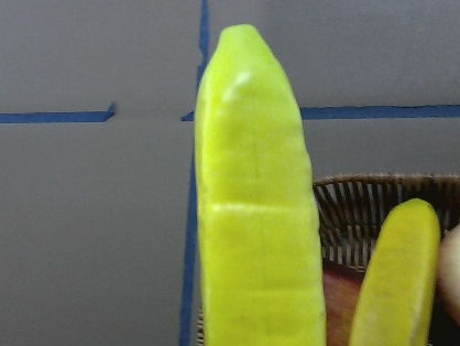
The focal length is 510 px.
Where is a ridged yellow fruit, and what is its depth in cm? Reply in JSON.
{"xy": [395, 300], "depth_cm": 28.9}
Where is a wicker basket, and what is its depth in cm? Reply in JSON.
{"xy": [354, 202], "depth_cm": 37.0}
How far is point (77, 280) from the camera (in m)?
0.456
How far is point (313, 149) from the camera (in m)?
0.412
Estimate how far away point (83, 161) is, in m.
0.472
